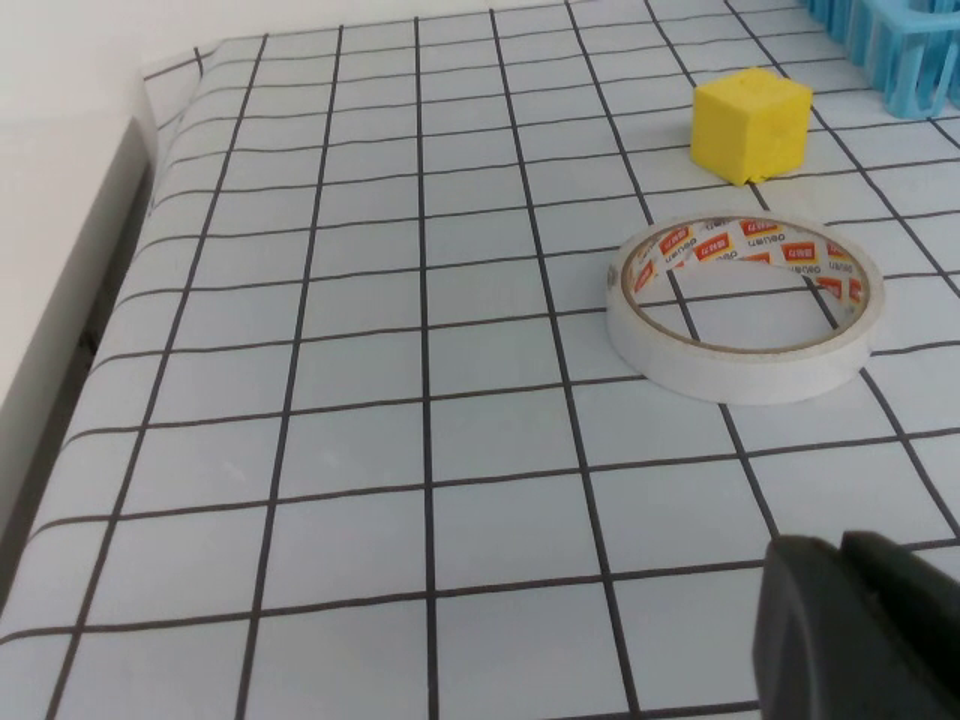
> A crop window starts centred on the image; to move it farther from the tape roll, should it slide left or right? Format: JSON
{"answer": "left"}
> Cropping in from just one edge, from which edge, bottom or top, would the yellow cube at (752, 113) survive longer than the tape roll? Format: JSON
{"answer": "bottom"}
